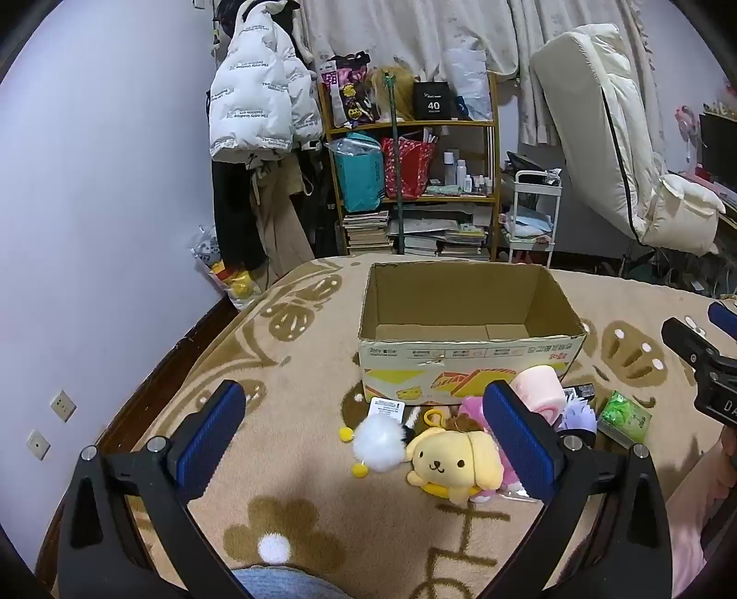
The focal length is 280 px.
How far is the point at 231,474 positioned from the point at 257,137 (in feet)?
2.800

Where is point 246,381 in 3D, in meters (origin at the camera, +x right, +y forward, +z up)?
(-0.175, 0.385, -0.119)

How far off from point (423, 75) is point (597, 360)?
120.2 cm

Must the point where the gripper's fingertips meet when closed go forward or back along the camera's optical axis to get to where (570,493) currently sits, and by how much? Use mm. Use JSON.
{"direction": "back", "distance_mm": 89}

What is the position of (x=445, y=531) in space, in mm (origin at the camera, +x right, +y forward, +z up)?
(76, 193, -217)

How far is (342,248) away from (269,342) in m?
0.898

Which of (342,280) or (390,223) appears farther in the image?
(390,223)

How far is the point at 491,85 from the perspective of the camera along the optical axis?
0.780 meters

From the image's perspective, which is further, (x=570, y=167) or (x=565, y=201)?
(x=565, y=201)

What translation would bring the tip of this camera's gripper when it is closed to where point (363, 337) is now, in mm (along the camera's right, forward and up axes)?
(0, 159, -2)

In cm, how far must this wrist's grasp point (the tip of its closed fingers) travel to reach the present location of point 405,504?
19.3

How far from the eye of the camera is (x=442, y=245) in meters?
1.244

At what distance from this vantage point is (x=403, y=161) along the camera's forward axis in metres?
1.028

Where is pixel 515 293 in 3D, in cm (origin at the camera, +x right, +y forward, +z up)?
(21.8, 36.9, 1.0)

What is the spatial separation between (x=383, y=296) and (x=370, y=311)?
0.182 ft

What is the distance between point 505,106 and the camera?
0.999 metres

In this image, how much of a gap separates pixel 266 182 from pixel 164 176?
46.2cm

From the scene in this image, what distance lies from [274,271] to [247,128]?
0.679 m

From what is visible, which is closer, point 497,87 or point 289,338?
point 289,338

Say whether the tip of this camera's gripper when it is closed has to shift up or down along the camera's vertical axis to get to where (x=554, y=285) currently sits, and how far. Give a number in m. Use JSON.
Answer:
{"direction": "up", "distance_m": 0.054}

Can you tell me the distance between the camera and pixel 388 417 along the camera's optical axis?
27.3 cm

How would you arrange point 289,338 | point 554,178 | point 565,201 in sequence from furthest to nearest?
point 565,201 > point 554,178 > point 289,338

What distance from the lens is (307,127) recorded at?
2.976 feet

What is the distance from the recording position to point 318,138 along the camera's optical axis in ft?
3.163

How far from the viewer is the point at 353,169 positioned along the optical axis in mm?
1032

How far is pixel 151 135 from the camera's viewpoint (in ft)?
2.505

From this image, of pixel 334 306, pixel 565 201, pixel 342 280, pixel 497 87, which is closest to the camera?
pixel 334 306
